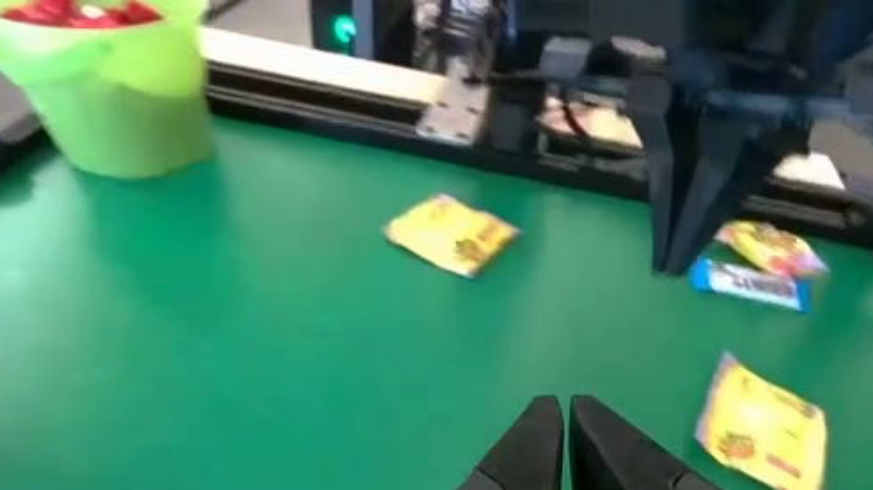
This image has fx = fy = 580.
(1) In the real world, how wide is the yellow packet at pixel (763, 432)?
Solution: roughly 7.5 centimeters
(2) how far away is the yellow packet at pixel (763, 432) from the camera in this shot
Solution: roughly 35.1 centimeters
